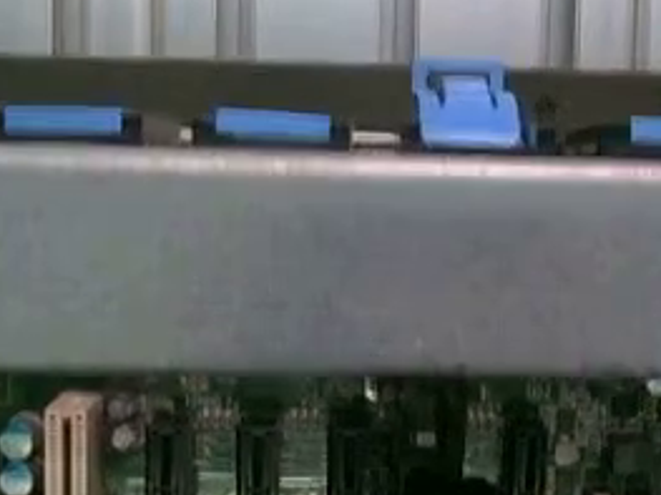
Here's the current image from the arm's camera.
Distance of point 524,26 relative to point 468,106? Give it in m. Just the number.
0.142

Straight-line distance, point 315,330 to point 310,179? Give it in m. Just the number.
0.011

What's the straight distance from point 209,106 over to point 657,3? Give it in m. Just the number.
0.112

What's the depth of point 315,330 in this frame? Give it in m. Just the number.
0.076

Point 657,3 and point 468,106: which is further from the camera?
point 657,3

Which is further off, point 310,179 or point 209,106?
point 209,106

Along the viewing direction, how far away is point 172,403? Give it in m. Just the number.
0.232

